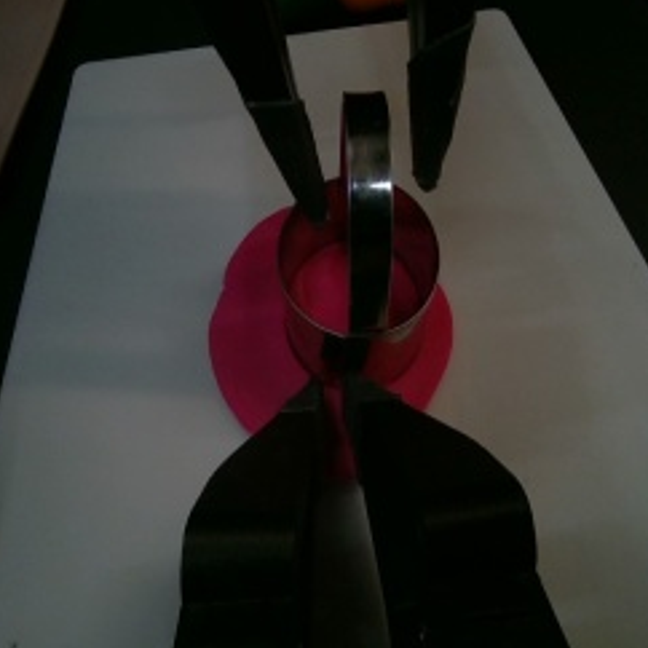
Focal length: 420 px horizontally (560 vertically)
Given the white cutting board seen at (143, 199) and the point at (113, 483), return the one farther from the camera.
The white cutting board seen at (143, 199)
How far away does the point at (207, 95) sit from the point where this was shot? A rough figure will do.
Approx. 23cm
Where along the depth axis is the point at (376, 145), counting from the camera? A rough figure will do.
Approx. 12cm
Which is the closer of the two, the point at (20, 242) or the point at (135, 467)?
The point at (135, 467)
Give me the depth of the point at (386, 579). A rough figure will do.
Approx. 11cm
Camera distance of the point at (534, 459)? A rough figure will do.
Approx. 14cm
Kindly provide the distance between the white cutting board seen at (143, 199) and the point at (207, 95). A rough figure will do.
Approx. 6cm
